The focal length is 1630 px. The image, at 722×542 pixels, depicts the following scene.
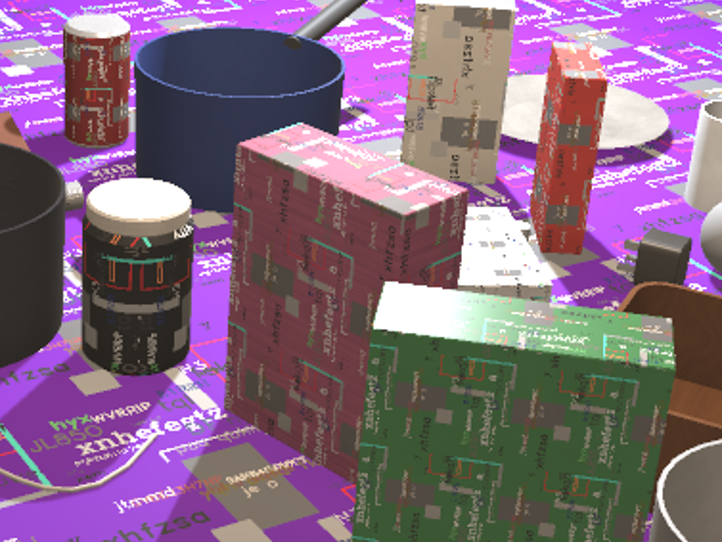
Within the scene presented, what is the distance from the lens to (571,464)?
88.8 centimetres

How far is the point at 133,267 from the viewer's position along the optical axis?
3.873 ft

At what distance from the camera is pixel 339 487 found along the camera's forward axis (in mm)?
1119

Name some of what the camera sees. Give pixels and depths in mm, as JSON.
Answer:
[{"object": "can", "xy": [96, 81], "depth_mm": 1584}, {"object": "pot", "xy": [234, 64], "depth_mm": 1643}, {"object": "box", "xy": [458, 85], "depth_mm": 1567}]

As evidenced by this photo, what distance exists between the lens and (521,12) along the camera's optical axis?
2.121 metres

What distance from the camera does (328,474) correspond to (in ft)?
3.714

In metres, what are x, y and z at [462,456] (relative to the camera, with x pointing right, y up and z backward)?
(0.055, -0.101, -0.895)

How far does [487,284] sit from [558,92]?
205 millimetres

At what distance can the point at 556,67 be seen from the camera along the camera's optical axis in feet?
4.783

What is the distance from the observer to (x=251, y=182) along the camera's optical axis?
1104 mm

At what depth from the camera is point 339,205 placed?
3.455 ft

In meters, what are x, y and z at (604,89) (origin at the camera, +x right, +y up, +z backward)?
(0.205, 0.154, -1.412)

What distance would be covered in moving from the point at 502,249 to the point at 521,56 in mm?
617
